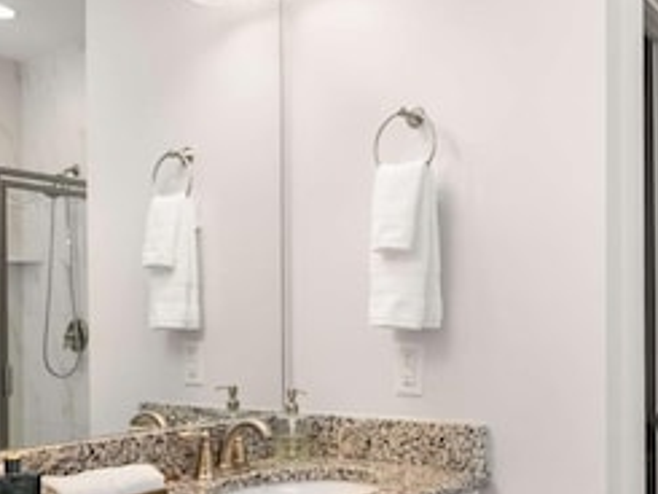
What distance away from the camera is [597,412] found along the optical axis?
173 cm

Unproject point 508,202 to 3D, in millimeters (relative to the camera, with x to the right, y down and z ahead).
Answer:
(401, -95, 1892)

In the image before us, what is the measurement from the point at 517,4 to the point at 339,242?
0.70 metres

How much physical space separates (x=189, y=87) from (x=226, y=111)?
0.12 meters

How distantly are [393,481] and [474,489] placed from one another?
0.18m

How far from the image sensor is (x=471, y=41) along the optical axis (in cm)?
198

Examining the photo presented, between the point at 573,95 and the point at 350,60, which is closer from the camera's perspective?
the point at 573,95

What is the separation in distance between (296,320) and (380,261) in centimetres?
37

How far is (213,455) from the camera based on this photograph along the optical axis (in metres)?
1.97

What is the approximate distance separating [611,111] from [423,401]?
0.78 meters

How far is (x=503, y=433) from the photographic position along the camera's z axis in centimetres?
187

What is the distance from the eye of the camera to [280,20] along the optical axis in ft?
7.61

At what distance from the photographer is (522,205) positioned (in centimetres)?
187

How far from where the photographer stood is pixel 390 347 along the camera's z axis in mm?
2068

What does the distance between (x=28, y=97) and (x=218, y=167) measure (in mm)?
547

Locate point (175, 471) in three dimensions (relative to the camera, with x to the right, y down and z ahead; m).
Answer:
(-0.34, 0.51, 1.92)

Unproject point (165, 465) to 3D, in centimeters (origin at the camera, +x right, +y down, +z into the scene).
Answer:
(-36, 49, 191)

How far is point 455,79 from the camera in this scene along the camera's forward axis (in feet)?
6.55

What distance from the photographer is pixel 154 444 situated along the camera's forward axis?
6.21ft

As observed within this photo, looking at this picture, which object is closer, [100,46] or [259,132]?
[100,46]

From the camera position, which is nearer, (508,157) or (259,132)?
(508,157)
